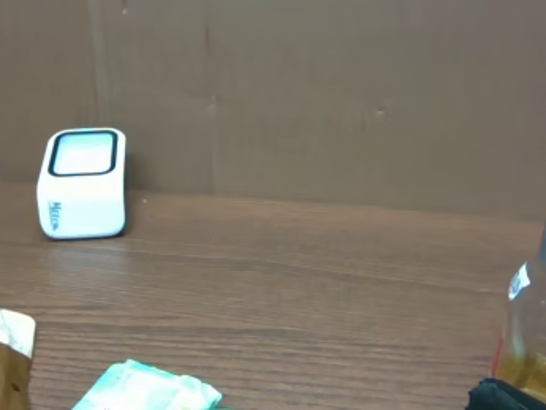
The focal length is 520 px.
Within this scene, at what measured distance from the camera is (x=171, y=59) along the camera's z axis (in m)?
0.59

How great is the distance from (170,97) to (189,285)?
0.838 feet

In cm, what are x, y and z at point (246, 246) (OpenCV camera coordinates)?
(-2.9, 4.2, 52.7)

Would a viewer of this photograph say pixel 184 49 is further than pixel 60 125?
No

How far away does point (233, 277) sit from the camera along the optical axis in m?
0.47

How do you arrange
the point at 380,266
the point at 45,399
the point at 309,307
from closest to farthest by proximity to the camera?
1. the point at 45,399
2. the point at 309,307
3. the point at 380,266

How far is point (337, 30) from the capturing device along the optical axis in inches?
21.68

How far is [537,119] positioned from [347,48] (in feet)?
0.68

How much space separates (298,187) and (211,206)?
10.7cm

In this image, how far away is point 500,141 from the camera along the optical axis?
1.878 feet

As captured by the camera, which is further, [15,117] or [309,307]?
[15,117]

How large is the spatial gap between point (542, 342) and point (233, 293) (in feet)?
0.85

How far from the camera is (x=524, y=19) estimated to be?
1.715ft

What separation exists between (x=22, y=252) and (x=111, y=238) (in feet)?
0.30

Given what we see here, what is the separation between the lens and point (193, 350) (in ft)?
1.24

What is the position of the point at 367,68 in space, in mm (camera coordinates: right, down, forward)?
(99, -145, 562)

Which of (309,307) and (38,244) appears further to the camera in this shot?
(38,244)

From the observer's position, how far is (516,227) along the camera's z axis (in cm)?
58.9

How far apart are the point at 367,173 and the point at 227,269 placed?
0.22m

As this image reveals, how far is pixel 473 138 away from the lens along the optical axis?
0.57 metres

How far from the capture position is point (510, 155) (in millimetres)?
576

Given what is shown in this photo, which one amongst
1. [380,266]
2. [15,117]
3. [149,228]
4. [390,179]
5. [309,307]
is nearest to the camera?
[309,307]

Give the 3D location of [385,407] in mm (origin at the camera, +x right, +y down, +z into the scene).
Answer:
(72, 131, 337)
